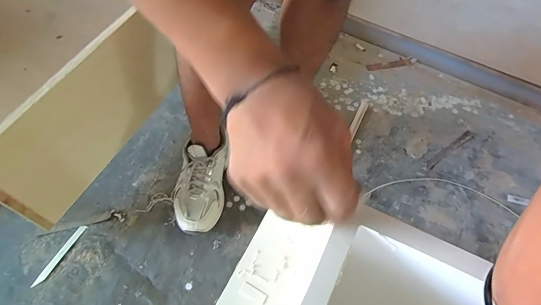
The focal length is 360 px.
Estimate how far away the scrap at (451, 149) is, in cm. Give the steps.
Opposite edges: (425, 167), (471, 132)
Actual size ~ 14.6 cm
Size in the image = sqrt((471 - 425)**2 + (167 - 132)**2) = 58 px
Distance from the camera = focal length * actual size / size in the image = 360 * 14.6 / 58 = 90.6 cm
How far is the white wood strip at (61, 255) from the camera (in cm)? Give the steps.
Opposite edges: (85, 225), (33, 287)
Actual size ~ 16.8 cm
Size in the image = sqrt((85 - 33)**2 + (287 - 225)**2) = 81 px
Distance from the camera = focal length * actual size / size in the image = 360 * 16.8 / 81 = 74.7 cm
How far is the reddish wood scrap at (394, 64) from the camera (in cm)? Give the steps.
Opposite edges: (365, 67), (416, 60)
Actual size ~ 15.0 cm
Size in the image = sqrt((416 - 365)**2 + (67 - 60)**2) = 51 px
Distance from the camera = focal length * actual size / size in the image = 360 * 15.0 / 51 = 105.9 cm
